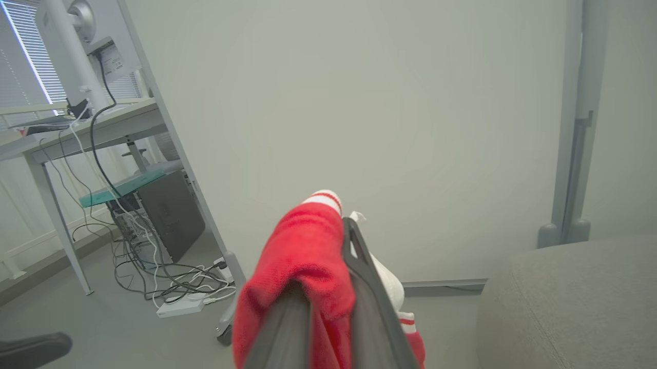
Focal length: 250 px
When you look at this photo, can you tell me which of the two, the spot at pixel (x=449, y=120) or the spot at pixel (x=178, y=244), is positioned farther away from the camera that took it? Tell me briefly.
The spot at pixel (x=178, y=244) is farther.
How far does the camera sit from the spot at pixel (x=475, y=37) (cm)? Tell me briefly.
It's about 49.8 cm away.
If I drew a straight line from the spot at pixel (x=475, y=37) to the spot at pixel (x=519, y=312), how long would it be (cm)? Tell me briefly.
51.5 cm or so.
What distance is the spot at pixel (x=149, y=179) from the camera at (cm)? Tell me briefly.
Looks like 140.9 cm.
